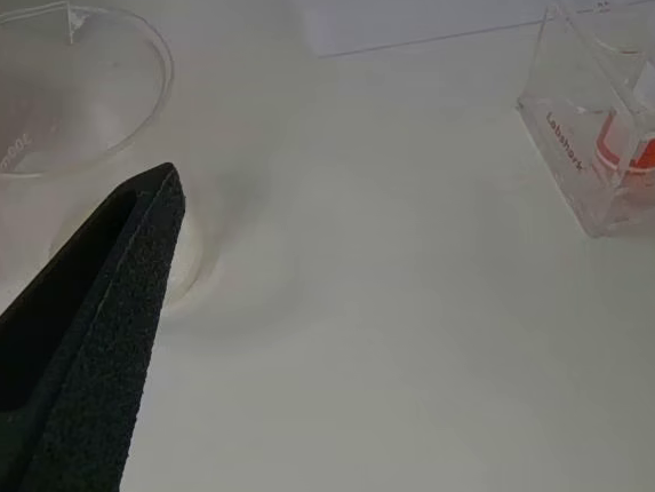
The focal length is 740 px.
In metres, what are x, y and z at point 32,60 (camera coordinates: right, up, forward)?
(-0.107, 0.068, 0.277)

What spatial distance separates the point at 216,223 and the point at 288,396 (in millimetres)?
92

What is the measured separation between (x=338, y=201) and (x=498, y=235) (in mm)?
77

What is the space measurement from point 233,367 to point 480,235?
0.414 feet

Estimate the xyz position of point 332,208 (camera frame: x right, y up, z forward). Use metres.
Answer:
(0.003, 0.018, 0.351)

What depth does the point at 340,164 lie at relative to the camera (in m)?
0.365

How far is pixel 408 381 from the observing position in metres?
0.304

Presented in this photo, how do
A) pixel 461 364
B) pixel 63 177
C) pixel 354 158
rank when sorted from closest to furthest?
pixel 63 177
pixel 461 364
pixel 354 158

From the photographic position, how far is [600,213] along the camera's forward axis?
0.326 meters

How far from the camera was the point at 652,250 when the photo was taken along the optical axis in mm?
333

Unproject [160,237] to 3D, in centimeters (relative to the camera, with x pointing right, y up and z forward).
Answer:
(-2.5, 0.1, 11.5)

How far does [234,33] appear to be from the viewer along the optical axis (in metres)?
0.416

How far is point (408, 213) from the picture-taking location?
1.145 feet

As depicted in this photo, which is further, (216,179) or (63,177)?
(216,179)

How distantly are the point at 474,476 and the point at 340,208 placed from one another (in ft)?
0.446

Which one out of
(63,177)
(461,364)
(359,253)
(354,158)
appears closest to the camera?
(63,177)

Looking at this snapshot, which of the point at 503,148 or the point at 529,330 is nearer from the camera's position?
the point at 529,330

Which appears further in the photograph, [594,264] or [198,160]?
[198,160]

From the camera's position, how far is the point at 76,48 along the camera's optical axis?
276 millimetres

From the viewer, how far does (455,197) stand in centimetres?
35.3

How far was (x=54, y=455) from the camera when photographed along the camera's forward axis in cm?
7.9

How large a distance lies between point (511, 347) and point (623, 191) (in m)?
0.086

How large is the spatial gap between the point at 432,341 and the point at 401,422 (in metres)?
0.038
